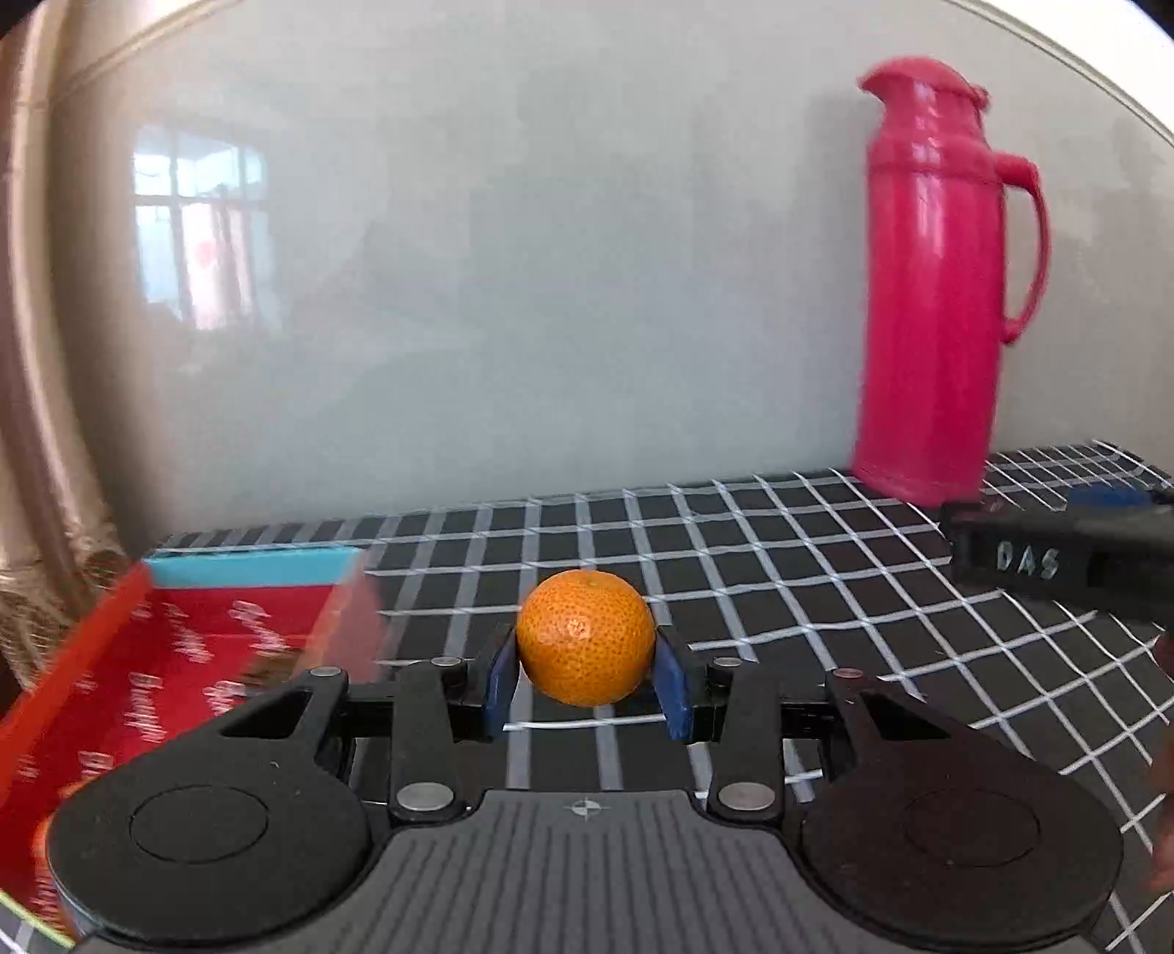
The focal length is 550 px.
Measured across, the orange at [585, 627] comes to 3 cm.
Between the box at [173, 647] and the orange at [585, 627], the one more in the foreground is the orange.
